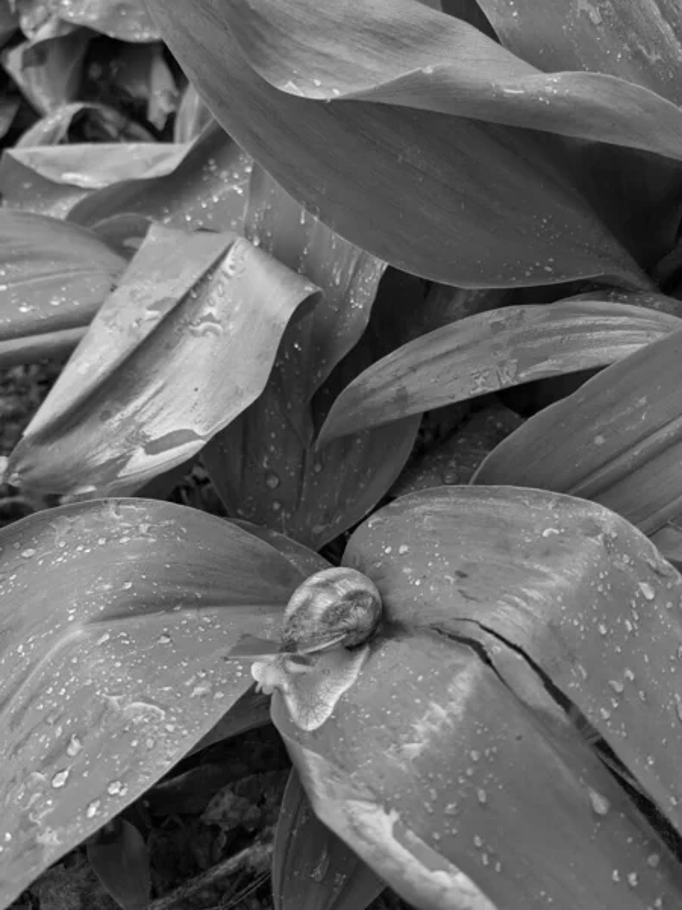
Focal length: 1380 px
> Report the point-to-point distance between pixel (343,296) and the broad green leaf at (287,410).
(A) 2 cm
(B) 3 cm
B
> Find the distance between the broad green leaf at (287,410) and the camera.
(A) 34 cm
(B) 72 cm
A
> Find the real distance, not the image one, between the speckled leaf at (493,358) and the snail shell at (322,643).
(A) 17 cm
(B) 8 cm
B
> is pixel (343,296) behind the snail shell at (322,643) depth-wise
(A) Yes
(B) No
A
